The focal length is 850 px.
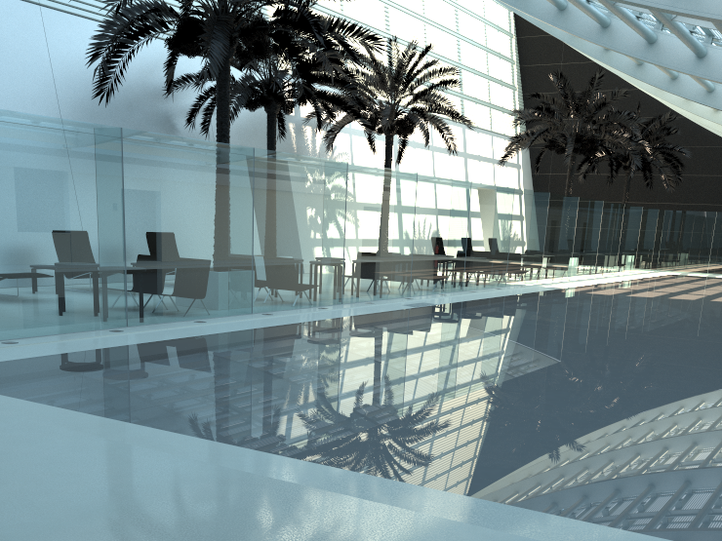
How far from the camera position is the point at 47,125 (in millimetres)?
10947

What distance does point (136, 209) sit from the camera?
1222 centimetres

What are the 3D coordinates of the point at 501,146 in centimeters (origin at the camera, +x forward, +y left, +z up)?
(4136, -645, 547)

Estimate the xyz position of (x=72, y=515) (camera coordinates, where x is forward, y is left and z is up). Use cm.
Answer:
(437, 155, -128)

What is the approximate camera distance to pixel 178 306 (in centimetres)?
1299

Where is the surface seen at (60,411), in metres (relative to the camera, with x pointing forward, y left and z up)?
(6.92, 2.49, -1.15)

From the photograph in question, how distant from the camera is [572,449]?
6459 mm

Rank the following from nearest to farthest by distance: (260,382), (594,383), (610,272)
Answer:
(260,382), (594,383), (610,272)

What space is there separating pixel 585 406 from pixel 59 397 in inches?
194

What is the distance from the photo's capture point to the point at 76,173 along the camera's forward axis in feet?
37.2

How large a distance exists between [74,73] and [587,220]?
57.2ft

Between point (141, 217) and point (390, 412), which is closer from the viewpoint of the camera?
point (390, 412)

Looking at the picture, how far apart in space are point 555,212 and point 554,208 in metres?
0.19

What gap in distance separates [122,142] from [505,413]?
22.6 ft

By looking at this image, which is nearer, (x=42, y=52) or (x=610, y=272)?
(x=42, y=52)

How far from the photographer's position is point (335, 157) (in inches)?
1133

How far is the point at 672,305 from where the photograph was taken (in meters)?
21.0

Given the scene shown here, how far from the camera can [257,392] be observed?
26.7 feet

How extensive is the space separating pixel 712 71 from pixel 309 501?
14361mm

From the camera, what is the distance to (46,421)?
21.3ft

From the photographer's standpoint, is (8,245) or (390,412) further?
(8,245)

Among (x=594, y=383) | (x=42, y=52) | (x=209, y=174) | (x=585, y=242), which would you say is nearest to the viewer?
(x=594, y=383)

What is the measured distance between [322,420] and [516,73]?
39.2m
